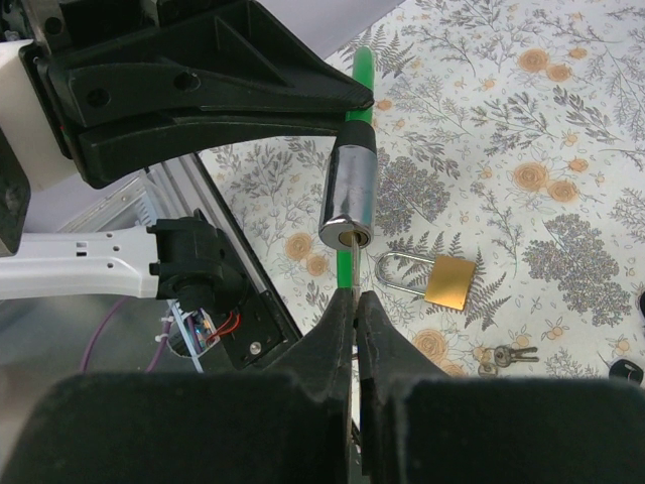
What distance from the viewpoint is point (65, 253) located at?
1.390 feet

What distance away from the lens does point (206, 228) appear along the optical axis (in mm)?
500

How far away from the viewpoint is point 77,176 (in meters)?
0.72

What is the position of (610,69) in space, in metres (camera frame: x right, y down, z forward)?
(0.367, -0.221, 0.523)

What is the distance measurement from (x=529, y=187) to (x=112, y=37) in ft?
1.52

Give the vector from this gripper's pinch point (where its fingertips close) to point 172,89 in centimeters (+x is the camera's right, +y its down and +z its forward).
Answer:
(-7.1, -8.1, 3.1)

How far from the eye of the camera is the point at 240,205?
648mm

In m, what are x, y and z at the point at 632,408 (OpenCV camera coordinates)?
(0.024, 0.013, 0.031)

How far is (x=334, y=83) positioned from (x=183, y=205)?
52.9cm

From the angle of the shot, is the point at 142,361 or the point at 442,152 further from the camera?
the point at 142,361

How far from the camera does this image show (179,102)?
0.18 m

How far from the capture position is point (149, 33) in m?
0.18

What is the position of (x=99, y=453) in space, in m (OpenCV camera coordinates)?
(-0.016, 0.015, 0.032)

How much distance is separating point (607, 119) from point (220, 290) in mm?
507

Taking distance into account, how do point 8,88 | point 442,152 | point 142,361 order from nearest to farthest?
point 8,88 < point 442,152 < point 142,361

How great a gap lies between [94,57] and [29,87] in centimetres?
3.0

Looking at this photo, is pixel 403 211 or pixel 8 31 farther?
pixel 403 211

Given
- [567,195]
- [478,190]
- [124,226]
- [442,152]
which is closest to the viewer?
[567,195]

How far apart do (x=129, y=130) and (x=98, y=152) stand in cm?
1.5

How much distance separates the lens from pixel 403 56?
651 millimetres

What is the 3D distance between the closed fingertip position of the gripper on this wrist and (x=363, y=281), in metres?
0.39

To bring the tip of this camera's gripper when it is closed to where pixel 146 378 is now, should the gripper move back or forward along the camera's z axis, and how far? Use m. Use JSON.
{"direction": "back", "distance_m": 0.113}

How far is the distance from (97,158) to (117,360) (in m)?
0.51

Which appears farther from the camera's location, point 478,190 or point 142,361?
point 142,361

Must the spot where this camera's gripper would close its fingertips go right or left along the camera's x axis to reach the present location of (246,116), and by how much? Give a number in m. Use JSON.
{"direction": "left", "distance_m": 0.046}

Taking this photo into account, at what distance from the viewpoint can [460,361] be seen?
45.4cm

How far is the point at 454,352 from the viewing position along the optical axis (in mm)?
460
